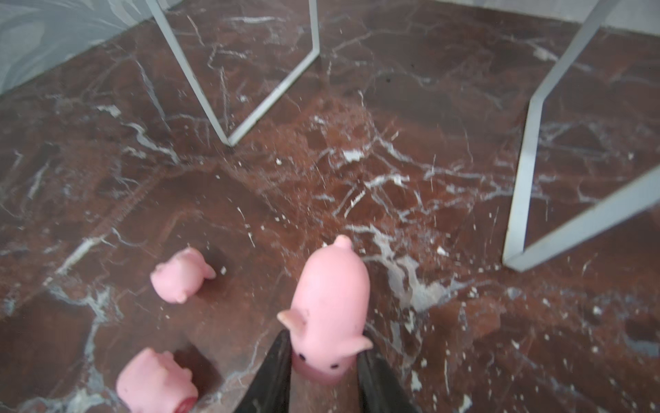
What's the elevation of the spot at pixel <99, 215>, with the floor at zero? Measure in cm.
0.0

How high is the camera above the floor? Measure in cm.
18.0

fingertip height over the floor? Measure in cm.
7.4

